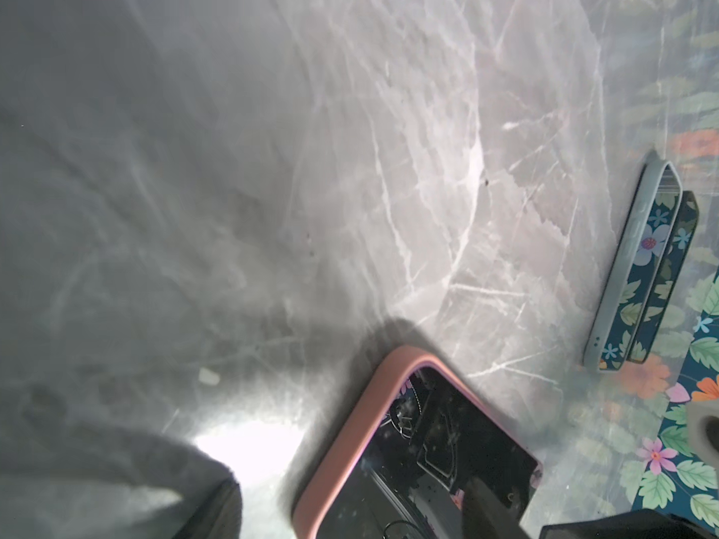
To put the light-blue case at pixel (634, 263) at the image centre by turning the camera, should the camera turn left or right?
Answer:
right
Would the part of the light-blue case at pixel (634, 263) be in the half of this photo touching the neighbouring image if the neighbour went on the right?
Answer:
yes
